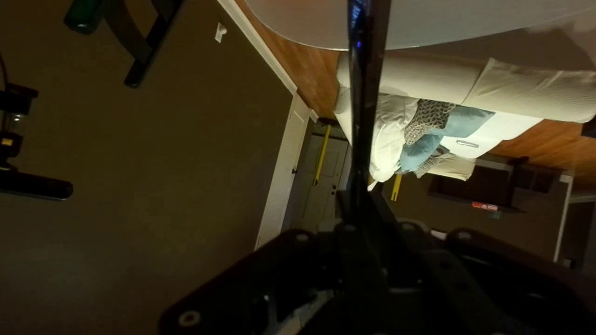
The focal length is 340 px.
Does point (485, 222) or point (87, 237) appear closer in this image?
point (87, 237)

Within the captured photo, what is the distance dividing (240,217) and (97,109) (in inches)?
72.39

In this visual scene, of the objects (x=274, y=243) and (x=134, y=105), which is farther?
(x=134, y=105)

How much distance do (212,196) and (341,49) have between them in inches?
100.89

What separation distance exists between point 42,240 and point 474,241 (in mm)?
1845

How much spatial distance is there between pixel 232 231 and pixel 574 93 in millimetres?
2656

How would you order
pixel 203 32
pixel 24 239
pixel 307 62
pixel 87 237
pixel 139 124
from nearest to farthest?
pixel 24 239 < pixel 87 237 < pixel 139 124 < pixel 203 32 < pixel 307 62

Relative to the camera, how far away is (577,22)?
1326 millimetres

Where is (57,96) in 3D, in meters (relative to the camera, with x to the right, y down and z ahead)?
(-1.028, -0.310, 1.451)

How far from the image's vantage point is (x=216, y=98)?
2.55m

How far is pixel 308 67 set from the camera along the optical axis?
3314mm

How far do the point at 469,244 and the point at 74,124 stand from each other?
5.922 ft

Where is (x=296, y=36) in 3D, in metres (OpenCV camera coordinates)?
(-0.003, -0.114, 0.294)

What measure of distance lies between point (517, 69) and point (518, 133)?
1.10 m

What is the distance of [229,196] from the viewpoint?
2998 millimetres

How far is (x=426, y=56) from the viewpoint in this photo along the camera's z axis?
54.86 inches

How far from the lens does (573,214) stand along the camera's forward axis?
556.4 centimetres

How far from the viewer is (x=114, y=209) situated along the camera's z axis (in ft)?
6.05

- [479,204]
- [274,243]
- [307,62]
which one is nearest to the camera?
[274,243]

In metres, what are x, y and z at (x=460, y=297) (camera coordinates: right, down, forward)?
(0.039, 0.031, 0.083)

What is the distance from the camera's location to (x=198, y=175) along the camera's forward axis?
2508 millimetres

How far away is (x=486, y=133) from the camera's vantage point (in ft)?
7.82

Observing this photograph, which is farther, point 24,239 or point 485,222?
point 485,222
